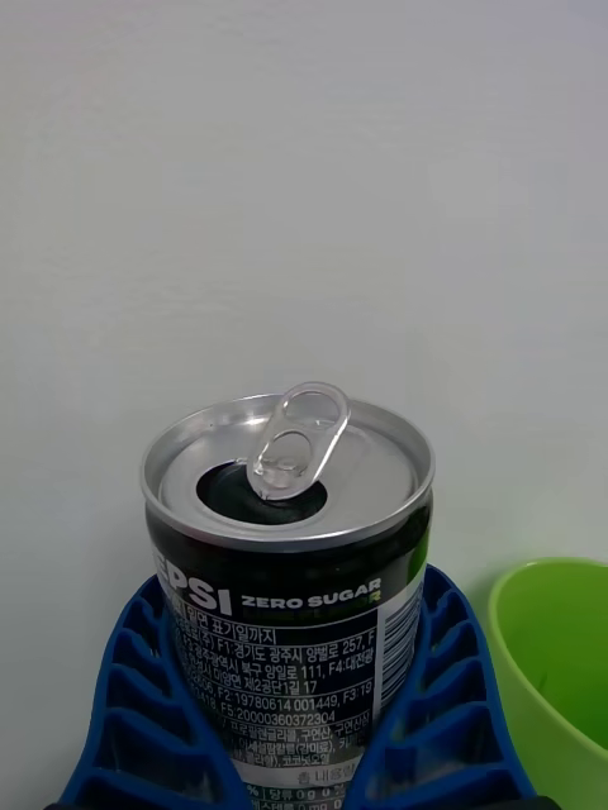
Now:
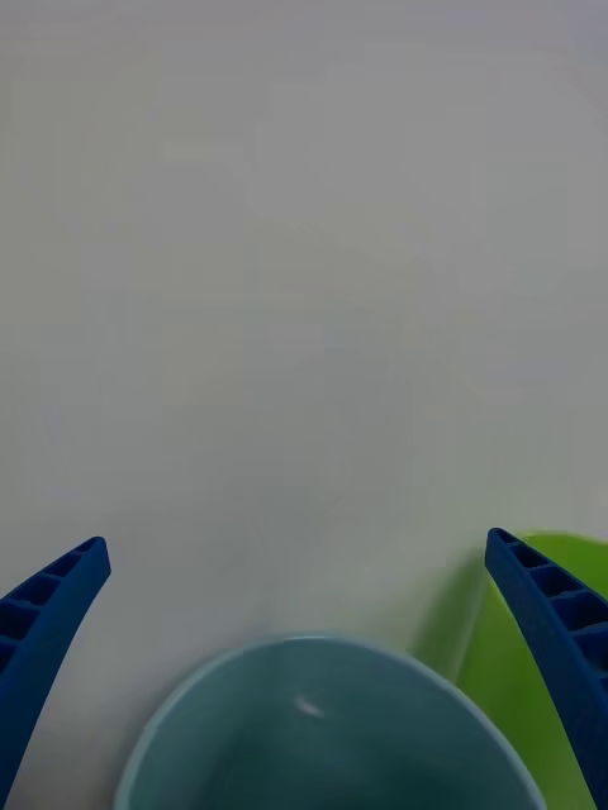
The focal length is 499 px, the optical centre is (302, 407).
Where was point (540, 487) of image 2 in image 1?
[552, 513]
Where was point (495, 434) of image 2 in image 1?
[493, 460]
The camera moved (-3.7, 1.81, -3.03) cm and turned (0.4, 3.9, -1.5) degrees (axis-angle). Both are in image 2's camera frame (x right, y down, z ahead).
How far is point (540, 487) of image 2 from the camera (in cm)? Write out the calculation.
Match in image 1: (552, 513)
Lens distortion: small
Corrected for the turn = (552, 513) rotated by (-0.4, -3.9, 1.5) degrees = (508, 519)
Disparity in x = 508 − 540 = -32 px
Pixels from centre = 508 − 302 = 206 px
Depth = (focal length × move right − pixels from centre × move ahead) / disparity = (499 × (-3.7) − 206 × (-3.03)) / (-32) = (-1846.3 − (-624.18)) / (-32) = -1222.12 / (-32) = 38.2 cm
